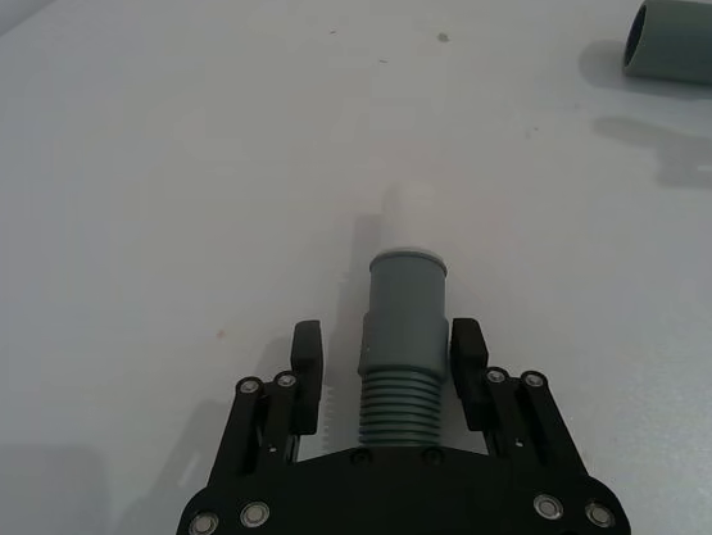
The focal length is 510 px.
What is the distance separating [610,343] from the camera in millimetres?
165

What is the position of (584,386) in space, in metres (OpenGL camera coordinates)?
(0.073, -0.038, -0.157)

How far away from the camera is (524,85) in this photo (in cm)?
21.8

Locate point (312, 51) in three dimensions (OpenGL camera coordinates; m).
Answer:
(-0.020, 0.098, -0.231)

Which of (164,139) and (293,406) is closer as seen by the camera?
(293,406)

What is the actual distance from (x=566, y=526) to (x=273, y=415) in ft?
0.23

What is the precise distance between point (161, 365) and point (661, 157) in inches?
8.10

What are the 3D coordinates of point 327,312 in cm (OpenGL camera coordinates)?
(-1.0, -1.6, -17.7)

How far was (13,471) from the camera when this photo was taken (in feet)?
0.50

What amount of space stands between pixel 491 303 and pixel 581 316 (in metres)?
0.03

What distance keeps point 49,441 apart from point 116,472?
0.02 meters

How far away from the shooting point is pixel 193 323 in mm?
174

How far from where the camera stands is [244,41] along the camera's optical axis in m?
0.24

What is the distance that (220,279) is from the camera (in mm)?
182

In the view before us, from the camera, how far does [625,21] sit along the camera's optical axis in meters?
0.24

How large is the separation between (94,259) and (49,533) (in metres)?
0.09

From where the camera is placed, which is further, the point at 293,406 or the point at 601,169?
the point at 601,169

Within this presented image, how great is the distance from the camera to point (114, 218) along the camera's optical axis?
0.19m

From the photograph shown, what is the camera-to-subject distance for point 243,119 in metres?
0.21

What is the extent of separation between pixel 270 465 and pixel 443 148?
0.459ft
